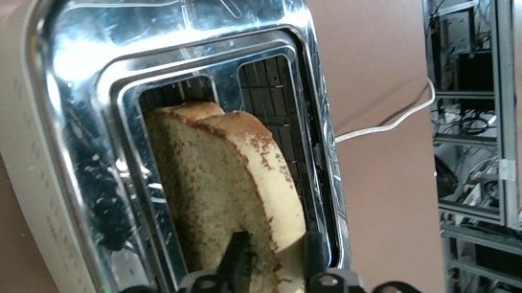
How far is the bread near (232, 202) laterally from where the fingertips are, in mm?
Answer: 18 mm to the left
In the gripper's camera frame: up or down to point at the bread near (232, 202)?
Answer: up
